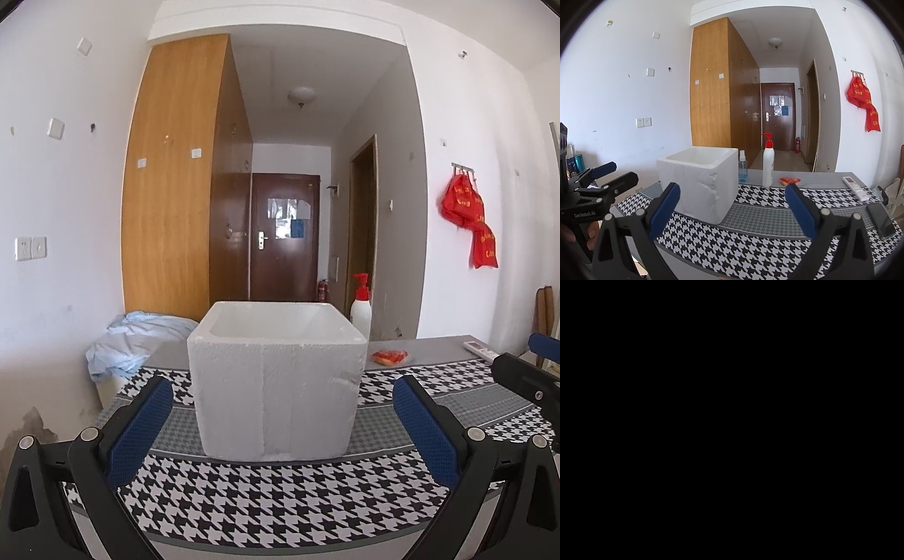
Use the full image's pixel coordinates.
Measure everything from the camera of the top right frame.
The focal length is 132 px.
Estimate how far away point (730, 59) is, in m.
1.424
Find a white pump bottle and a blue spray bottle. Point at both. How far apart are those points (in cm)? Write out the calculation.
White pump bottle: at (768, 164), depth ~ 44.6 cm
Blue spray bottle: at (743, 169), depth ~ 51.8 cm
Gap across the image ~ 8.8 cm
Depth gap = 51.8 - 44.6 = 7.2 cm
Distance = sqrt(gap across the image**2 + depth gap**2) = sqrt(8.8**2 + 7.2**2) = 11.4 cm
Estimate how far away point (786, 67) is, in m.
3.212
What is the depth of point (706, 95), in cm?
158.0
